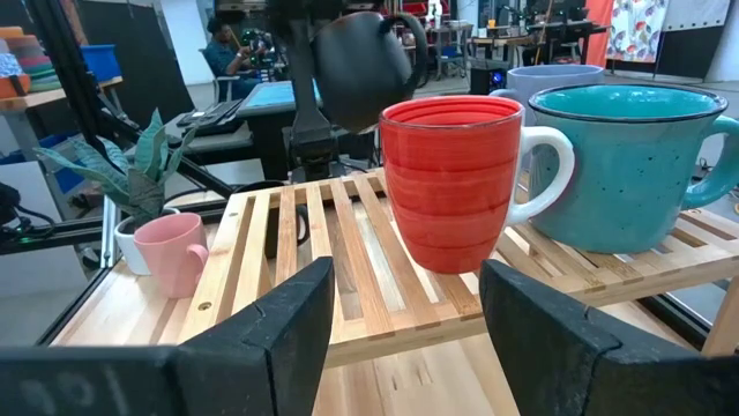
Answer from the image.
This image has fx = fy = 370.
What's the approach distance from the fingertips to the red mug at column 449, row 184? 11.3 cm forward.
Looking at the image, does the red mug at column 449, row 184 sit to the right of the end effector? yes
